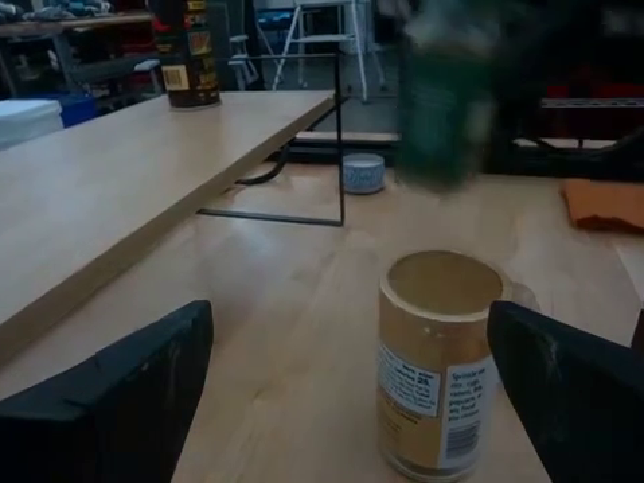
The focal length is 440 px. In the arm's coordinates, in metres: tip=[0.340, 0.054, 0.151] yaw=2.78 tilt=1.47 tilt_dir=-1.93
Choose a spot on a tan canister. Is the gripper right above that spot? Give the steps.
Tan canister: at (438, 363)
Where the gripper would land: below the image
Error right in the image ≈ 0.041 m
Error up in the image ≈ 0.057 m
Image right, in the arm's axes = (cos(yaw), sin(yaw)) = (cos(2.78), sin(2.78)) = (-0.935, 0.354)
Image up, in the arm's axes = (-sin(yaw), cos(yaw)) = (-0.354, -0.935)
Move = error right × image right + error up × image up = 0.041 × (-0.935, 0.354) + 0.057 × (-0.354, -0.935) = (-0.059, -0.039) m
Goal = tip + move = (0.340, 0.054) + (-0.059, -0.039) = (0.281, 0.015) m
Distance to move = √((-0.059)² + (-0.039)²) = 0.071 m
Lined up (within 0.02 m)? 0.071 ≥ 0.02, so no
